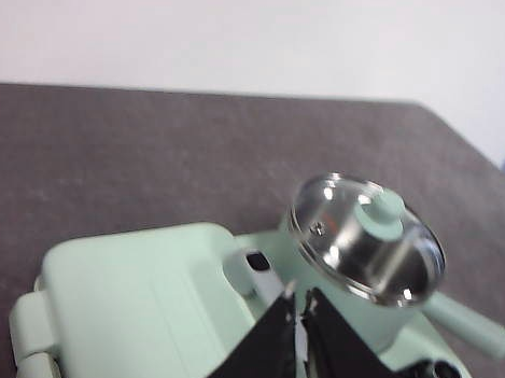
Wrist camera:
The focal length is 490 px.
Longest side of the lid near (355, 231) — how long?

In the real world, the longest dimension of the lid near (355, 231) is about 15.1 cm.

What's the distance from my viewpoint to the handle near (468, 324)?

Seen from the camera, the handle near (468, 324) lies at a depth of 45.7 cm.

